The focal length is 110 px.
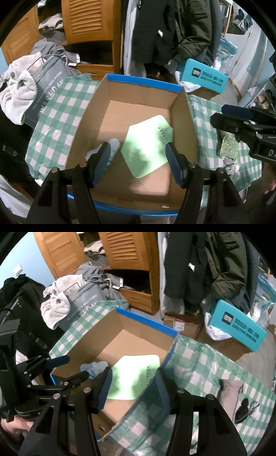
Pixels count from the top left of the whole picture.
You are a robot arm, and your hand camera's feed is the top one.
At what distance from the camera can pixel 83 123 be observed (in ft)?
0.642

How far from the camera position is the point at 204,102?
0.376m

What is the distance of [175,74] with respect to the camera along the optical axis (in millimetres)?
541

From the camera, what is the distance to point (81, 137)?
0.192 metres

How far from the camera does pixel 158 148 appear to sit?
0.278m

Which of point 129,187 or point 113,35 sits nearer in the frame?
point 129,187

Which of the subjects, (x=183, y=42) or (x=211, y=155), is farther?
(x=183, y=42)

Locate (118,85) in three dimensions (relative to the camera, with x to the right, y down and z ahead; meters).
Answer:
(-0.056, -0.092, 0.305)

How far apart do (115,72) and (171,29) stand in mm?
529

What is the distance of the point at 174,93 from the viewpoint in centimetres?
29.6

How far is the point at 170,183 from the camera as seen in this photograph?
224mm

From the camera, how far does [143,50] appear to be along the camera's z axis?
48.7cm

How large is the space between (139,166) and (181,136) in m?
0.130

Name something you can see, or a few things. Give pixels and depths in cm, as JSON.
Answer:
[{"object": "pale green sheet", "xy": [148, 146], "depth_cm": 27.9}]

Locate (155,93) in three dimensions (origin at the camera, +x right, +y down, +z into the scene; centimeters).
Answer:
(5.5, -6.7, 31.0)

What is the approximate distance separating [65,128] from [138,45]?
520mm

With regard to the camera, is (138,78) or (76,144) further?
(138,78)

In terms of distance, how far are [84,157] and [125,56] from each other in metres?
0.628
